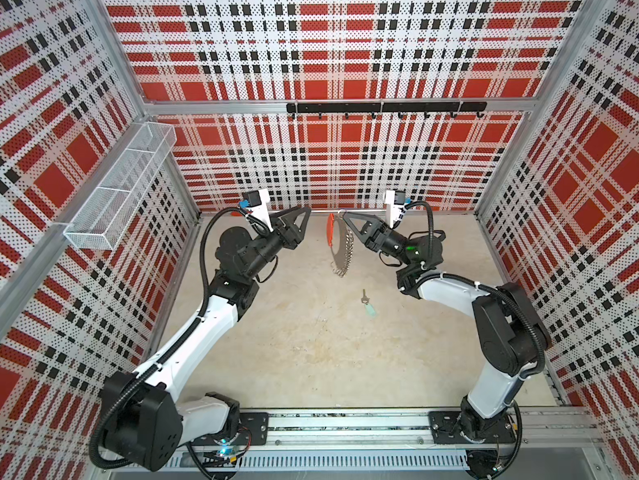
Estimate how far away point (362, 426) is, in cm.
75.9
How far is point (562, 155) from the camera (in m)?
0.852
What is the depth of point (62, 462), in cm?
64.2
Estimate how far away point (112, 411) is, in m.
0.388
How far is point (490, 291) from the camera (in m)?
0.529
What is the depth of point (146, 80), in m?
0.876
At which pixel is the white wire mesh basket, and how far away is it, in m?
(99, 223), 0.697 m
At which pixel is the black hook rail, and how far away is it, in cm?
(320, 108), 90.9 cm
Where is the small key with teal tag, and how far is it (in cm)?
(365, 299), 99.3 cm
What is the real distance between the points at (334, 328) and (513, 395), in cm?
48.6
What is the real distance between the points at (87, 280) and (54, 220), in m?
0.163
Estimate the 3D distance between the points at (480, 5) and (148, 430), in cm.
109.5
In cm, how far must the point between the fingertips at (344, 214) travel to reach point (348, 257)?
10.4
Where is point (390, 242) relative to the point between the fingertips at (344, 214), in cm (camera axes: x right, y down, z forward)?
10.5, 6.4, -0.8
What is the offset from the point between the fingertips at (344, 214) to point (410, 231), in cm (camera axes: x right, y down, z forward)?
15.2, 4.1, -0.8
